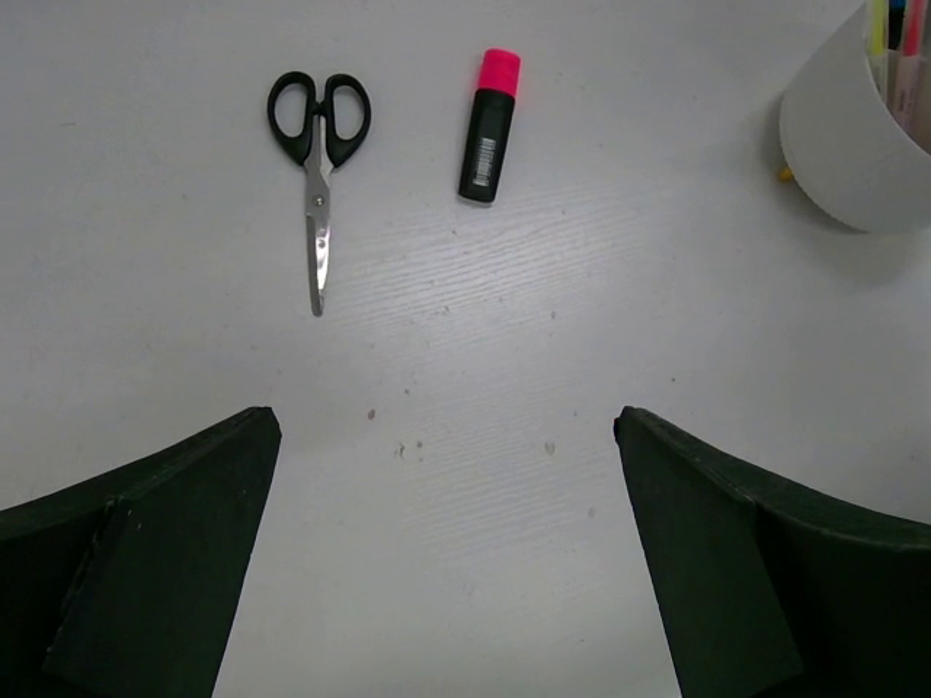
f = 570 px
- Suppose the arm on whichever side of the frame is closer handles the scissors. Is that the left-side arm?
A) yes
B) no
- A
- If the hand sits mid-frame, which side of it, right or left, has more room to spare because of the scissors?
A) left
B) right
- B
